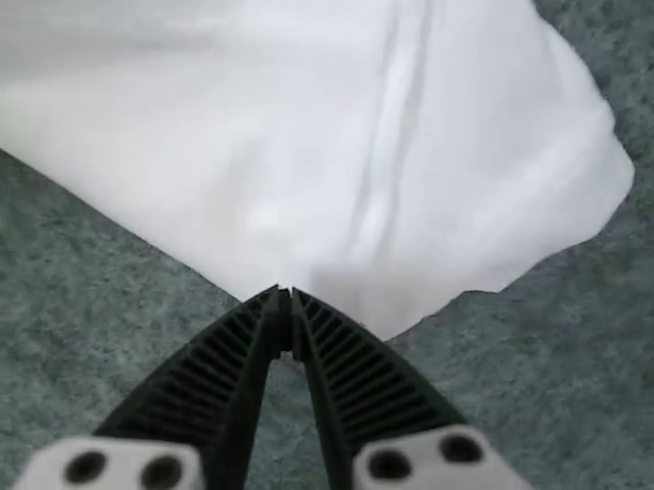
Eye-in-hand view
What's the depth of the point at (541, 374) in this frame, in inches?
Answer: 7.1 in.
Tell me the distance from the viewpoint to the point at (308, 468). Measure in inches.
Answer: 8.1 in.
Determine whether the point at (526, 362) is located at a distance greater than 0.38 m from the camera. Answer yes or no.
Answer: No.
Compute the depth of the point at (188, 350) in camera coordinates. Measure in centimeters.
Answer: 10.1 cm.
